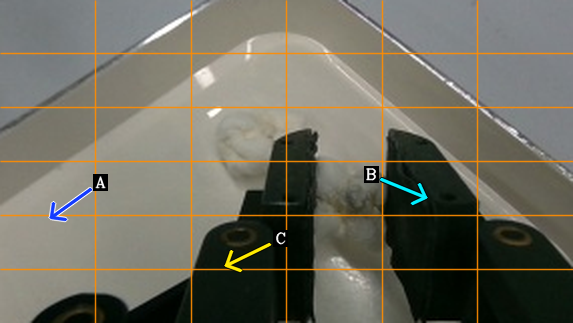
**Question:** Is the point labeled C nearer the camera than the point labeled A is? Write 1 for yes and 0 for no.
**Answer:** 1

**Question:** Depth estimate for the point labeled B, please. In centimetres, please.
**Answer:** Approximately 7.4 centimetres.

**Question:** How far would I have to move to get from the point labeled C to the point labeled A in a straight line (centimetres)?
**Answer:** They're about 9.0 centimetres apart.

